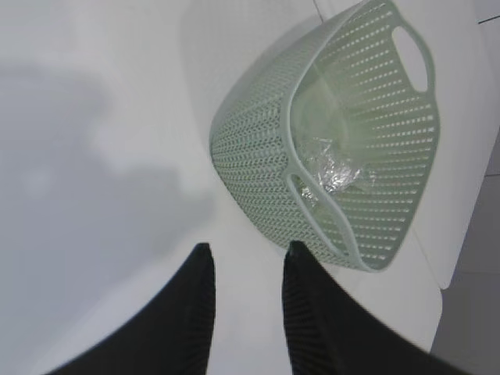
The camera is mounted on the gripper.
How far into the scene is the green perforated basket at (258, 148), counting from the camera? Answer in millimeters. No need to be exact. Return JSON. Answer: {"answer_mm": 230}
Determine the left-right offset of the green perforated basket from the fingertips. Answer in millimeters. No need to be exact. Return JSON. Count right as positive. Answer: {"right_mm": 8}
